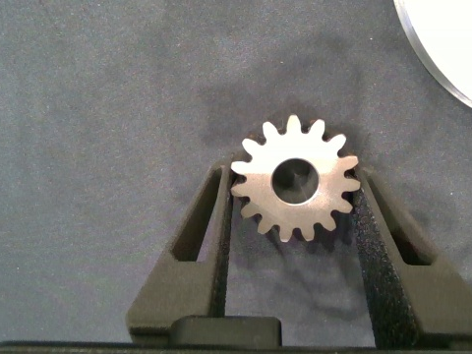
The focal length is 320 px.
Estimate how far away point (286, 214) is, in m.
0.104
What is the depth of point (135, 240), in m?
0.135
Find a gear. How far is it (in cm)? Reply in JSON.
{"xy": [296, 183], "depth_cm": 12.5}
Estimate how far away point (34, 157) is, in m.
0.126
